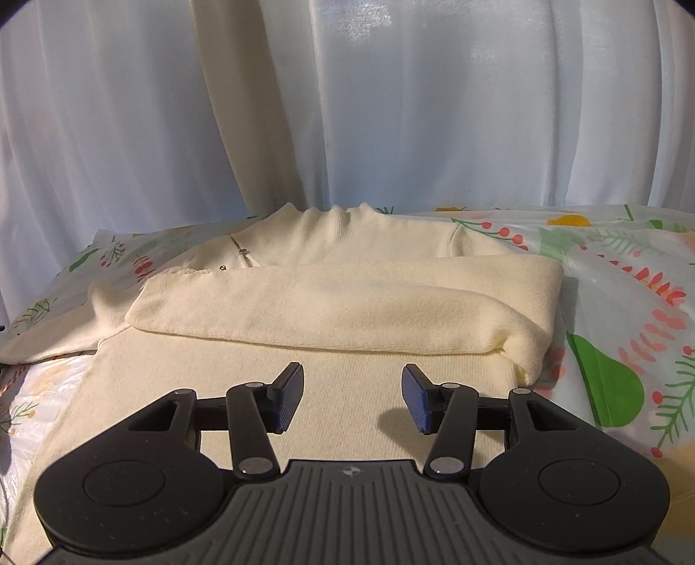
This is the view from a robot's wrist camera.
(1) What's the depth of the cream sweater at x=330, y=244 in this frame? Answer in a sentence.
Solution: The depth is 35.1cm.
(2) What's the depth of the floral cloth at x=608, y=270 in this frame? Answer in a sentence.
Solution: The depth is 23.0cm.
(3) What's the depth of the spot at x=511, y=115 in this frame? Answer in a sentence.
Solution: The depth is 33.3cm.
